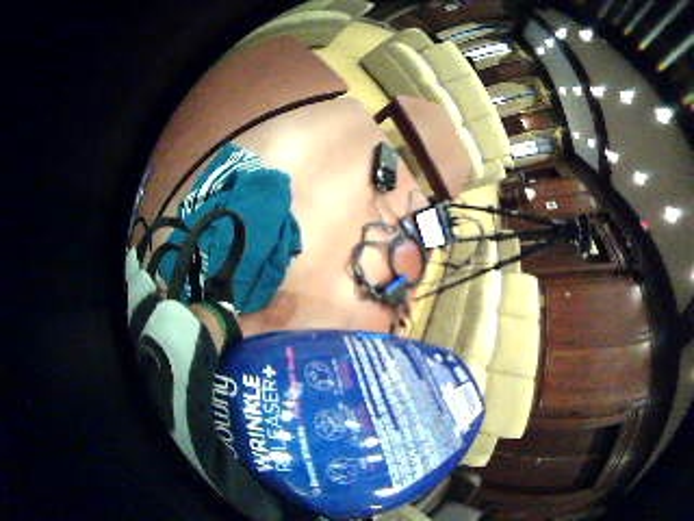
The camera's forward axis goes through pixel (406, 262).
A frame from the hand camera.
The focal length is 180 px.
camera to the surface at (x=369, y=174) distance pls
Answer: It's 39.2cm away.
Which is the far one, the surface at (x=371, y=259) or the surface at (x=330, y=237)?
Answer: Looks like the surface at (x=371, y=259).
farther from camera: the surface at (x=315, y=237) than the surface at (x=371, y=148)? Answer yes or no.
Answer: no
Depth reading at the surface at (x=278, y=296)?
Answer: Roughly 24.9cm.
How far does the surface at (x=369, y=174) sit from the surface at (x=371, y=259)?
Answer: It's about 20.6cm.
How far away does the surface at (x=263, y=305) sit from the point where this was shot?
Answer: It's 20.8cm away.
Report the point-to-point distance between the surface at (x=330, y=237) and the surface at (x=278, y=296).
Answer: Somewhere around 14.7cm.
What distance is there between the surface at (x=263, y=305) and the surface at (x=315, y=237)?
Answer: Roughly 15.3cm in a straight line.
